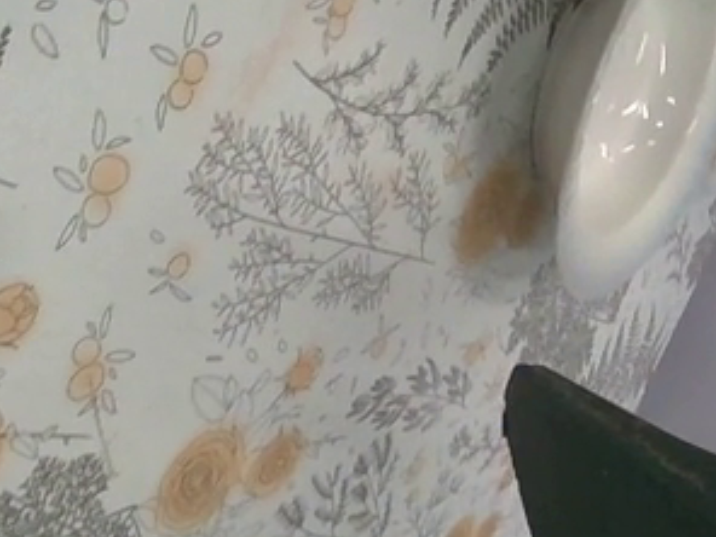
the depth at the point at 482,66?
around 36.6 cm

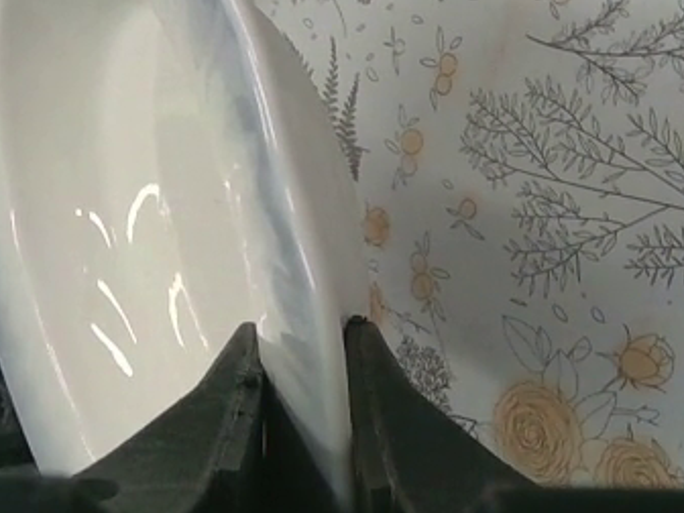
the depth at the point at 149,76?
around 20.3 cm

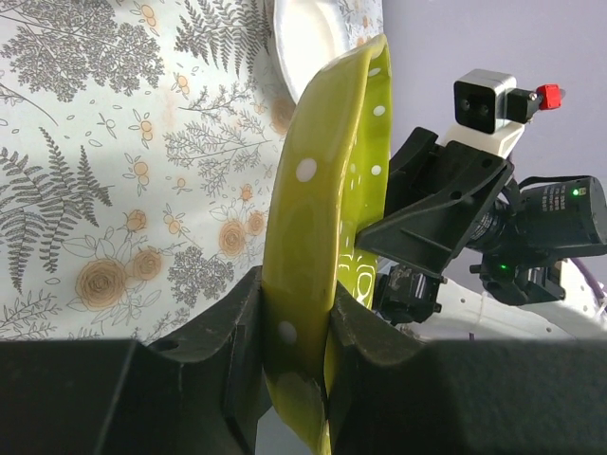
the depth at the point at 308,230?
around 10.8 cm

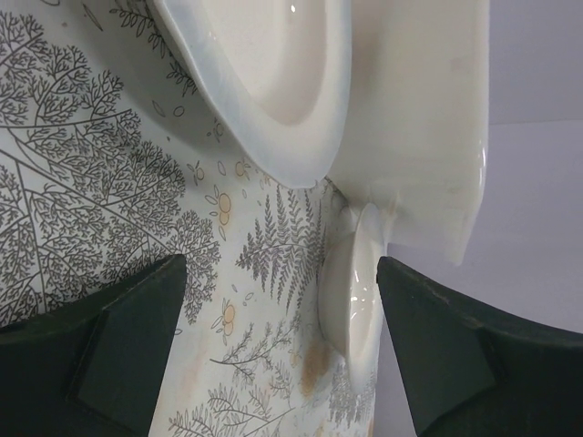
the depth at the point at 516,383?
around 6.1 cm

